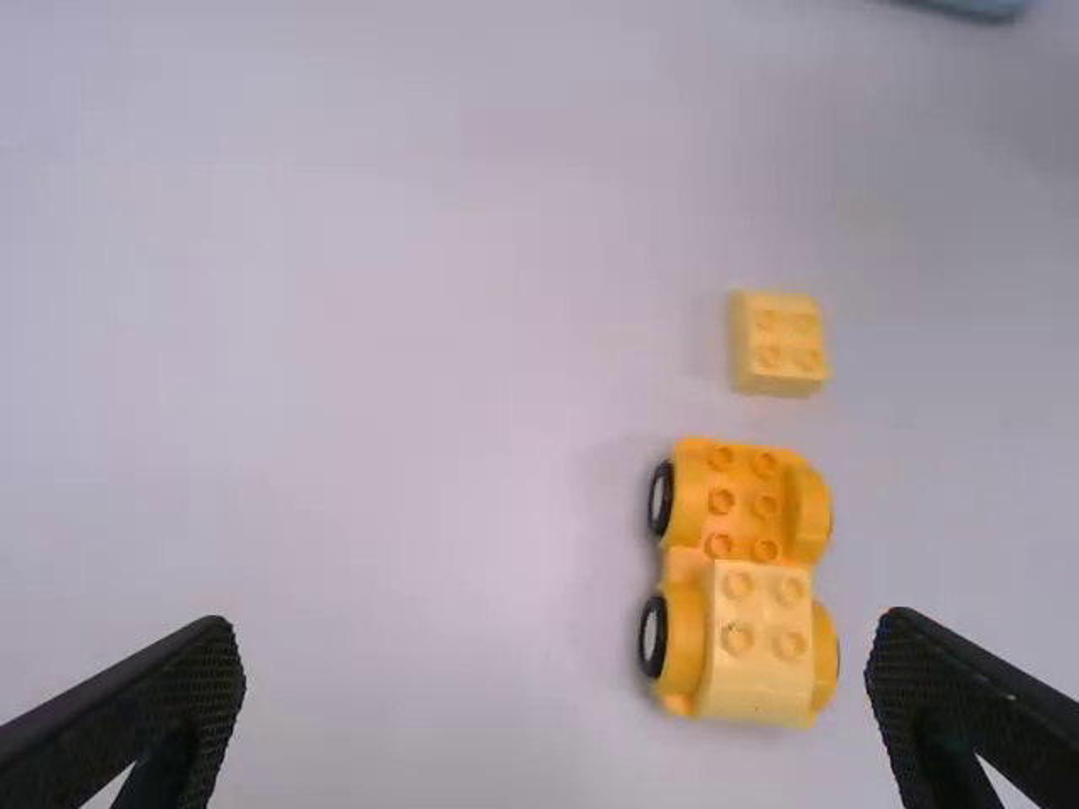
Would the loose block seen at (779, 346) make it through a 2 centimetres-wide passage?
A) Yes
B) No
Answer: B
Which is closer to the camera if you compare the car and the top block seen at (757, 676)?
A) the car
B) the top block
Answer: B
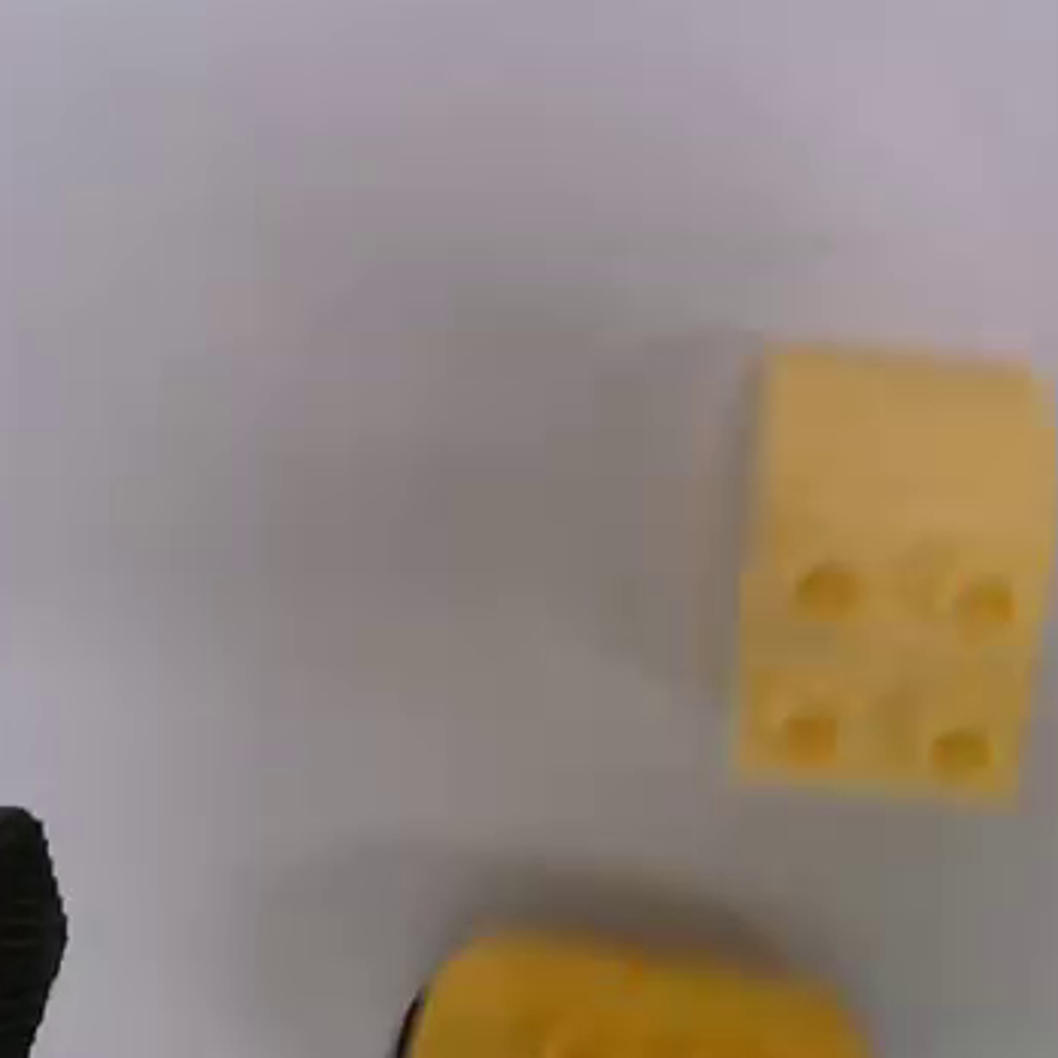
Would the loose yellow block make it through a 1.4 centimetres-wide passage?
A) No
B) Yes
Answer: A
